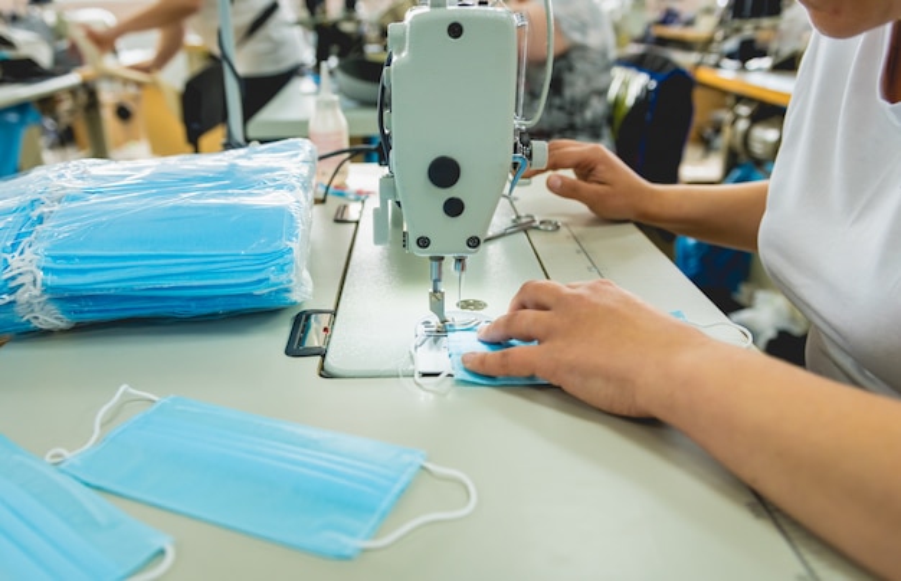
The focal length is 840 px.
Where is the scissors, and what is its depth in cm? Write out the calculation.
Pixel: (524, 226)
Opposite edges: (485, 236), (559, 222)
Size in pixels = √((559 - 485)² + (236 - 222)²) = 75 px
Actual size ≈ 6.8 cm
Depth = focal length · actual size / size in pixels = 840 · 6.8 / 75 = 76.2 cm
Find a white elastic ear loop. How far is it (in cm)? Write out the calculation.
Pixel: (432, 515)
Opposite edges: (363, 548), (471, 479)
Size in pixels = √((471 - 363)² + (548 - 479)²) = 128 px
Actual size ≈ 6.1 cm
Depth = focal length · actual size / size in pixels = 840 · 6.1 / 128 = 40.0 cm
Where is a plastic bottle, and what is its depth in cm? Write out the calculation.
Pixel: (328, 131)
Opposite edges: (323, 63), (333, 184)
Size in pixels = √((333 - 323)² + (184 - 63)²) = 121 px
Actual size ≈ 12.7 cm
Depth = focal length · actual size / size in pixels = 840 · 12.7 / 121 = 88.2 cm
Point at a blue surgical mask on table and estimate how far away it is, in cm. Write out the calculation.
Pixel: (255, 475)
Opposite edges: (51, 452), (471, 509)
Size in pixels = √((471 - 51)² + (509 - 452)²) = 424 px
Actual size ≈ 21.9 cm
Depth = focal length · actual size / size in pixels = 840 · 21.9 / 424 = 43.4 cm
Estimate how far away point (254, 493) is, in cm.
42.1
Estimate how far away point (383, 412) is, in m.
0.48
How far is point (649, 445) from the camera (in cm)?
46.1
